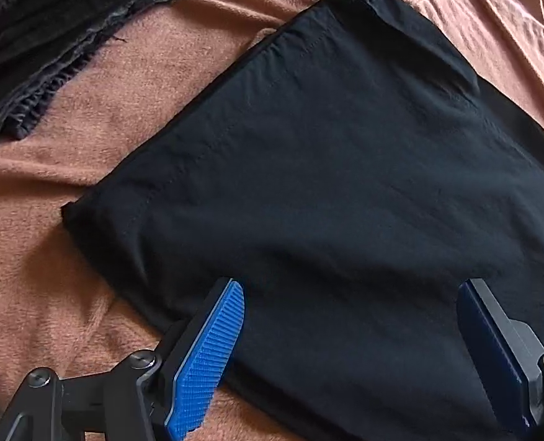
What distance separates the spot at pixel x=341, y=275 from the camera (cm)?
Roughly 17.6 centimetres from the viewpoint.
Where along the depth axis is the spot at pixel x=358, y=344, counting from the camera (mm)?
Maybe 167 millimetres.
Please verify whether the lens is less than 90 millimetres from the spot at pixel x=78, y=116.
no
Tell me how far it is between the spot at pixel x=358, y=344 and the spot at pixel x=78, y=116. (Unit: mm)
Approximately 184 millimetres.
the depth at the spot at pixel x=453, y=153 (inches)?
Maybe 8.6 inches.
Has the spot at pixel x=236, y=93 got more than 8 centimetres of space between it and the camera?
yes
